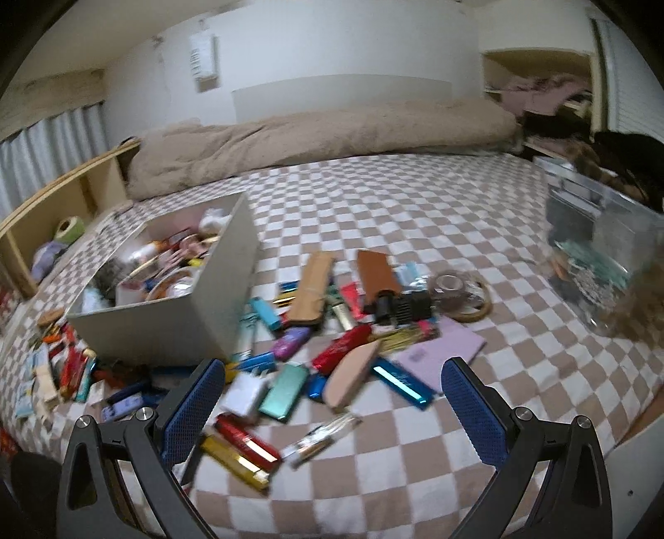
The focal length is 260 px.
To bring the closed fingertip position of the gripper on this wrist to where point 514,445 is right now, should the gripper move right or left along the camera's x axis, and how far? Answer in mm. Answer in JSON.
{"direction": "right", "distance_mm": 50}

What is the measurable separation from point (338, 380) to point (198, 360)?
0.172 m

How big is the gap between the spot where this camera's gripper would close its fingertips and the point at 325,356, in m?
0.137

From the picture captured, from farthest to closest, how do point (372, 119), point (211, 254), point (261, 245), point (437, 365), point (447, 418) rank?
point (372, 119), point (261, 245), point (211, 254), point (437, 365), point (447, 418)

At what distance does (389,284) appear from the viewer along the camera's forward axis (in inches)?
12.23

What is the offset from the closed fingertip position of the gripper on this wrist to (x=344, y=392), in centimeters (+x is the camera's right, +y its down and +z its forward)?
(0.8, 6.4, 9.7)

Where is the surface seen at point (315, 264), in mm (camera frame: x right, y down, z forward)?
(-29, -32, 398)

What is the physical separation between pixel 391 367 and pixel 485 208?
0.496m

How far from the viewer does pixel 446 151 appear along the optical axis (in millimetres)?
909

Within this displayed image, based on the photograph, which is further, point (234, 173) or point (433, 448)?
point (234, 173)

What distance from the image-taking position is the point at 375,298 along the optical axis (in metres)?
0.294

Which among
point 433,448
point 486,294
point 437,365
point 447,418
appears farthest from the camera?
point 486,294

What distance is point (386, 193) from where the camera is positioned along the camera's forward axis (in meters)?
0.633

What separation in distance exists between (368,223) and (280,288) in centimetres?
24.7

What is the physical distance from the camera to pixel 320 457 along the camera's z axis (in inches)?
7.41

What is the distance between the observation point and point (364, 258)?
34.9 cm

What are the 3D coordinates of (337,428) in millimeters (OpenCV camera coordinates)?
(3, 128, 205)

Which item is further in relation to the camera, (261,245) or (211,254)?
(261,245)

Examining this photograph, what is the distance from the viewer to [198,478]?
169mm

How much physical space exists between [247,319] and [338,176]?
2.043ft

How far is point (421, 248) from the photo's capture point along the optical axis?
16.77 inches

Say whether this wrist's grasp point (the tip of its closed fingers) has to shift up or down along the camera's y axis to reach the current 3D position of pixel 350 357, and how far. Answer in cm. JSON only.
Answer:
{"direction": "down", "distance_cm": 3.8}

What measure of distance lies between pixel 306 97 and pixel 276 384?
130.7 centimetres

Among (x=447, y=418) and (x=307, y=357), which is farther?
(x=307, y=357)

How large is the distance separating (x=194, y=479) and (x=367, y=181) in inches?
30.64

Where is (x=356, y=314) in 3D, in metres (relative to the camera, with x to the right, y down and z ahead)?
(0.028, 0.038, 0.326)

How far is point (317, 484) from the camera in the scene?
6.64 inches
